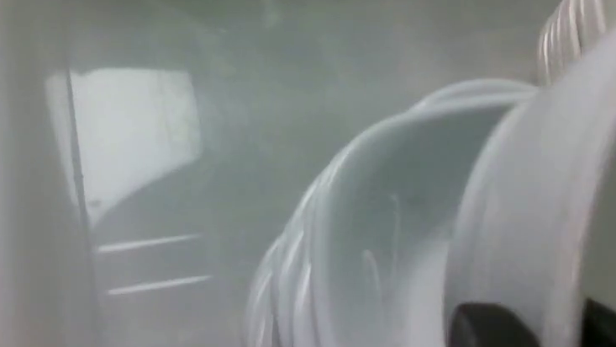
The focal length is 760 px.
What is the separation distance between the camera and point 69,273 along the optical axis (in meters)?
0.31

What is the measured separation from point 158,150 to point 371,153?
0.507ft

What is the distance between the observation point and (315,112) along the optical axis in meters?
0.37

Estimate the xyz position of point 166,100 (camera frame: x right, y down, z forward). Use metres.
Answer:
(-0.067, -0.035, 0.359)

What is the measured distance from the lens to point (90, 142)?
0.34 m

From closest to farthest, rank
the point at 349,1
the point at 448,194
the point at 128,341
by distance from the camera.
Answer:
the point at 448,194, the point at 128,341, the point at 349,1

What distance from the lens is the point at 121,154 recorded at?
1.124 ft

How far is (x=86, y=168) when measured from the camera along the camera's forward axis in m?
0.34

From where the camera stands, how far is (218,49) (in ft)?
1.24

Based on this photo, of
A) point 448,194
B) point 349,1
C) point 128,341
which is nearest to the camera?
point 448,194

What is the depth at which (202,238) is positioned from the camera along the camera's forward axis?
332 mm

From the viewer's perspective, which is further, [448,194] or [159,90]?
[159,90]

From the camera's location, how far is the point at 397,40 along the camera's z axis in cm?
40.1

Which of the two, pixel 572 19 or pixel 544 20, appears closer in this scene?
pixel 572 19

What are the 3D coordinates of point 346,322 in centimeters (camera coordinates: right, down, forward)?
(1.0, 4.1, 21.0)

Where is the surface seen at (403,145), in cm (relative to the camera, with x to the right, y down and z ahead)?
(2.8, -0.8, 22.3)

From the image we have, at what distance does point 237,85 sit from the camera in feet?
1.21

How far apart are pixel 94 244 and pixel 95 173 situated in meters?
0.03

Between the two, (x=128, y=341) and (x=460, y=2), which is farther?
(x=460, y=2)

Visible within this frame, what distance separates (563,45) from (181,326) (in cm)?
19.7

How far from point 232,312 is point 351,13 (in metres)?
0.17

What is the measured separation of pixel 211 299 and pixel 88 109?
107 millimetres

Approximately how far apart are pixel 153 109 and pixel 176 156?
2.7 centimetres
